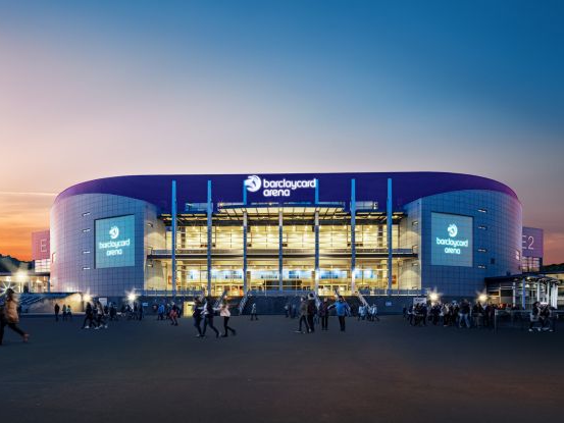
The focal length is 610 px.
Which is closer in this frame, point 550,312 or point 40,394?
point 40,394

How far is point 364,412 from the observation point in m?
8.42

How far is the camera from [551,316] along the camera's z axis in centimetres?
3033

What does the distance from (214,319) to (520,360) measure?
32244mm

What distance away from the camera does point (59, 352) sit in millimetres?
17540

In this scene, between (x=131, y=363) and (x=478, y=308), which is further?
(x=478, y=308)

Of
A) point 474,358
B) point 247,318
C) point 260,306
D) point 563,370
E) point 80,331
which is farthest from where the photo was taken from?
point 260,306

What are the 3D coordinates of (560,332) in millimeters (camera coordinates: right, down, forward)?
(12803, 5585, 27902)

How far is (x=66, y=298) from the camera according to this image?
2885 inches

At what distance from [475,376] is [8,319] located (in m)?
14.3

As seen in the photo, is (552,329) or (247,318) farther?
(247,318)

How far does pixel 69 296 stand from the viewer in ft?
242

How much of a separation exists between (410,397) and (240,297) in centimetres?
5332

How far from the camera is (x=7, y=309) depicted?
1908cm

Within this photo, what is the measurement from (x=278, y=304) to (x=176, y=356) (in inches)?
1826

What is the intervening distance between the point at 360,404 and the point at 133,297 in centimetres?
6219

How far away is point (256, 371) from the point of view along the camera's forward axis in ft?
42.3

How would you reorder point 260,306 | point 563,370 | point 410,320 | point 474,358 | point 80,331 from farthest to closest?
point 260,306
point 410,320
point 80,331
point 474,358
point 563,370

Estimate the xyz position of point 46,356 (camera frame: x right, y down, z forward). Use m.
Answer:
(-6.28, 3.86, 16.13)

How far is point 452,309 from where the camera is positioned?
1396 inches

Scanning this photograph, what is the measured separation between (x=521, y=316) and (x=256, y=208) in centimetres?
4851

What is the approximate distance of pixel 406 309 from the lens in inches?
1884

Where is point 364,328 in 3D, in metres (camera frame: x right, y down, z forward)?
(4.36, 6.19, 31.98)
